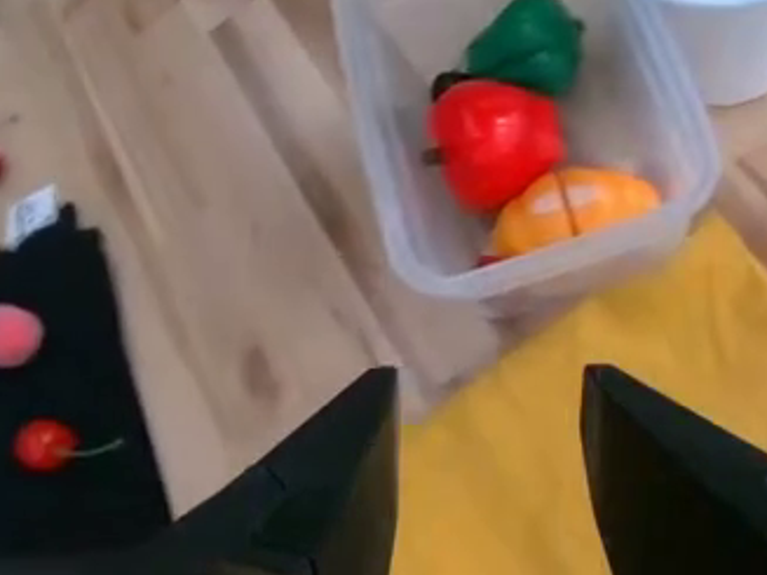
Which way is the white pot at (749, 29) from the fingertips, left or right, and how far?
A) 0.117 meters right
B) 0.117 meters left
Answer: A
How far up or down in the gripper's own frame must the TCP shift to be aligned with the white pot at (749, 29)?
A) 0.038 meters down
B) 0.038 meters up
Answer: B
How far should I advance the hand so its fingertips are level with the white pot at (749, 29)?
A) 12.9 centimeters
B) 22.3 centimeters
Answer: B
